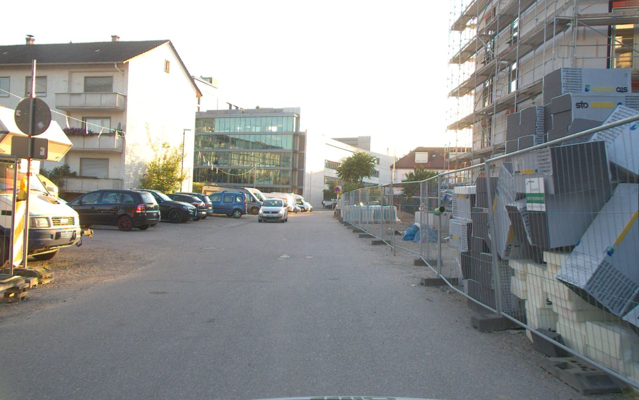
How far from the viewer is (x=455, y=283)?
8.67 metres

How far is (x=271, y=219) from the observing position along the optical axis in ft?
117

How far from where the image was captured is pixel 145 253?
47.8 ft

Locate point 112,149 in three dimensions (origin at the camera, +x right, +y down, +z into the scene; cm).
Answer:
(-1437, -303, 3645)

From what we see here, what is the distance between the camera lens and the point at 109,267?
1121cm

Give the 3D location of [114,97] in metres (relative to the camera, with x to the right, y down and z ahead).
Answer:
(-14.26, -6.43, 36.48)

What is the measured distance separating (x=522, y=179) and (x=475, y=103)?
92.5 ft

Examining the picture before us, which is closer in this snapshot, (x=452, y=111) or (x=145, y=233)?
(x=145, y=233)

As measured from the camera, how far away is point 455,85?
34.3m

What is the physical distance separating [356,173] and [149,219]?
109ft

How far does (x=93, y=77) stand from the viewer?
126 feet

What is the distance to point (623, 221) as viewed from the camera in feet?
14.8

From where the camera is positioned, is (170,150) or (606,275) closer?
(606,275)

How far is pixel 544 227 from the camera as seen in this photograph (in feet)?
17.0

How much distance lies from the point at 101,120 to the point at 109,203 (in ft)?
60.1

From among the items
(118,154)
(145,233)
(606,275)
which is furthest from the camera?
(118,154)

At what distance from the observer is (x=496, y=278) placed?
6.77 metres

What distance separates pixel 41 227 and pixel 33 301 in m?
3.19

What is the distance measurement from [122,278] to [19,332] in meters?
3.97

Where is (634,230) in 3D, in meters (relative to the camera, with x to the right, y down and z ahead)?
(2.49, 0.26, 4.31)

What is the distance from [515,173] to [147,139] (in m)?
37.2

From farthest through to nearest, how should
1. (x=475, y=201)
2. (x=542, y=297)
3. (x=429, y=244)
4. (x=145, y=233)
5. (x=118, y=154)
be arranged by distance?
1. (x=118, y=154)
2. (x=145, y=233)
3. (x=429, y=244)
4. (x=475, y=201)
5. (x=542, y=297)

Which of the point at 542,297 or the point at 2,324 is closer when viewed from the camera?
the point at 542,297
